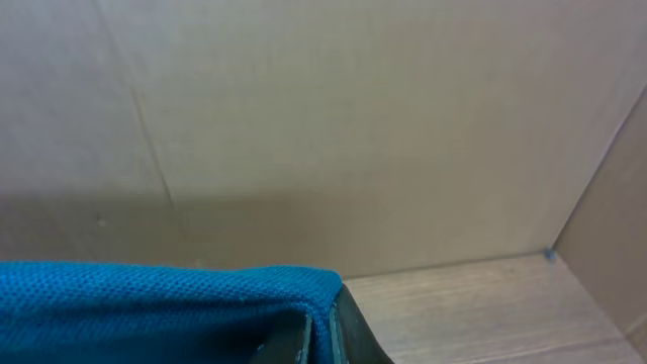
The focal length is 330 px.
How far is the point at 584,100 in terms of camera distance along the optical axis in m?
0.43

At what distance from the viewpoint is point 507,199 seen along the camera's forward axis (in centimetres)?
53.0

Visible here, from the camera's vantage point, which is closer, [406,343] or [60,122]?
[60,122]

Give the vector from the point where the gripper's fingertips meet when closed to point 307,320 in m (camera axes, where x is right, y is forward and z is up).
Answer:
(-0.003, -0.025, 0.005)

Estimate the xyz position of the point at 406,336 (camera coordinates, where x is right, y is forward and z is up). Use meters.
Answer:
(0.139, 0.526, -0.251)

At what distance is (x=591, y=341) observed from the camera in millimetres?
509

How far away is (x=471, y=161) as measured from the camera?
466mm

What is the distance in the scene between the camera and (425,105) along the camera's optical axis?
400 millimetres

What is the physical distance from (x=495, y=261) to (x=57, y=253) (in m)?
0.73

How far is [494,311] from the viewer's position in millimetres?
551

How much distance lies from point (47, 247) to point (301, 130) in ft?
1.29

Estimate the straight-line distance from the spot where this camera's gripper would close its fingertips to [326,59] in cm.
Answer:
30.2

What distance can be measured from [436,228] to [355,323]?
52.1cm

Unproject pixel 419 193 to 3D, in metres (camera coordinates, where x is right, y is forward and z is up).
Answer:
(0.148, 0.494, -0.020)

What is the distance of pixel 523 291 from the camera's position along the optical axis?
0.57m

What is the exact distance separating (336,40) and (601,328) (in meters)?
0.61

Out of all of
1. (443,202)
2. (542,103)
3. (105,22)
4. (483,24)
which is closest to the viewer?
(105,22)

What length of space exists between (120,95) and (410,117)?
1.080ft

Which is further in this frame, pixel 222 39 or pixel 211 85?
pixel 211 85

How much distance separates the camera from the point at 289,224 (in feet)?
1.63

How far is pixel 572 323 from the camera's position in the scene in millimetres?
532

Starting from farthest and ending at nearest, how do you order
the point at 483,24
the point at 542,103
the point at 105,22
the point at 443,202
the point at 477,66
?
the point at 443,202, the point at 542,103, the point at 477,66, the point at 483,24, the point at 105,22

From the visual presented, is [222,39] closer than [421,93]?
Yes

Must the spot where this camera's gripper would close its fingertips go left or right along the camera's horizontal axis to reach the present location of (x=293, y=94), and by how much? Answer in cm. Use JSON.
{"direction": "left", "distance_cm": 3.0}

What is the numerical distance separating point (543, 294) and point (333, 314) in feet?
2.14

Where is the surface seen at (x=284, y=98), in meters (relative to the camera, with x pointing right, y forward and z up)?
(-0.041, 0.369, 0.092)

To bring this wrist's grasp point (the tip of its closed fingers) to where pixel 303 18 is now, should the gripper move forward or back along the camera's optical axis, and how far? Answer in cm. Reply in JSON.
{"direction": "forward", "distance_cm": 22.5}
